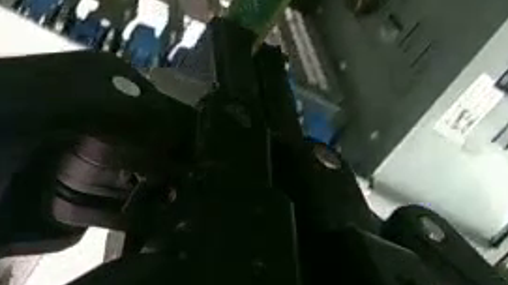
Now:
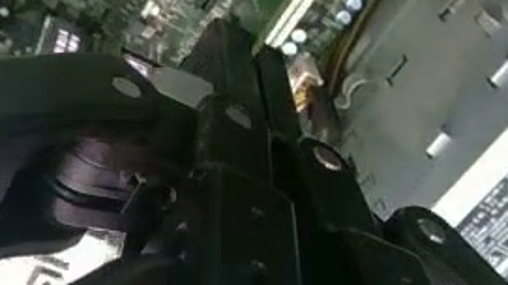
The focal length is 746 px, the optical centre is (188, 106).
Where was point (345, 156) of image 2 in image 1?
[386, 14]
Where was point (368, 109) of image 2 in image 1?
out of view
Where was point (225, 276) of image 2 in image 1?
on the gripper
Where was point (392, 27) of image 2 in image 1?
out of view
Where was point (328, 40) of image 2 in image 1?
out of view
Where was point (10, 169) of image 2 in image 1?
on the gripper
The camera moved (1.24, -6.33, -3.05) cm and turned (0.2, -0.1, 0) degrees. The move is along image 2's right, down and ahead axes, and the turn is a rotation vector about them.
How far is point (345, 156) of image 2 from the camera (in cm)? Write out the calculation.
Same point in image 1: (386, 14)
Lens distortion: small
Without the rotation = (386, 14) rotated by (-0.2, 0.1, 0) degrees = (387, 17)
Shift in y = 17 - 156 = -139 px
Pixels from centre = 17 - 106 = -89 px
Depth = (focal length × move down - pixels from centre × move ahead) / shift = (746 × (-6.33) - (-89) × (-3.05)) / (-139) = (-4722.18 - 271.45) / (-139) = -4993.63 / (-139) = 35.9 cm
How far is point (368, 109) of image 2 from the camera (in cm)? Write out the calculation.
Same point in image 1: out of view, so can't triangulate
Estimated depth ≈ 36.0 cm
